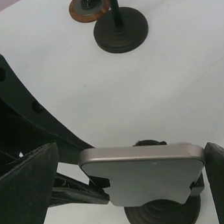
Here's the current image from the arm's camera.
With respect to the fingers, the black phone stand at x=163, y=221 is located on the right.
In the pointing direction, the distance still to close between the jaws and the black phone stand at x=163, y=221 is 1.2in.
